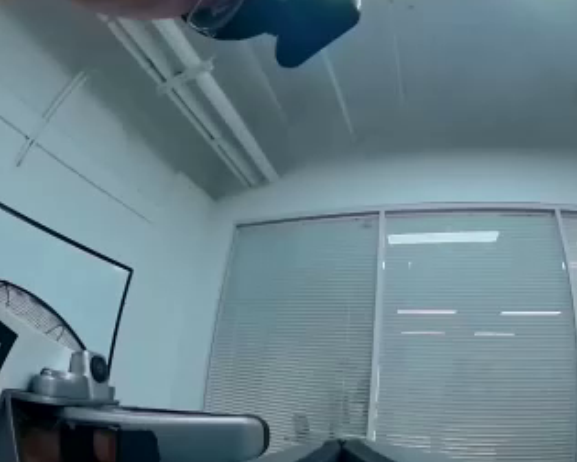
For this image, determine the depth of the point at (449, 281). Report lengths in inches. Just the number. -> 53.1
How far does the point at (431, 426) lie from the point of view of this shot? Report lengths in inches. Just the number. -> 39.8
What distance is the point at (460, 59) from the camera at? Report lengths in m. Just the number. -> 1.806
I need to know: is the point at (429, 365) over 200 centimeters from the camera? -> No
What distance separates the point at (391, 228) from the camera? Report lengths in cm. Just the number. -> 165.6
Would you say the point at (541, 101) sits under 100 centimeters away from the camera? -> No
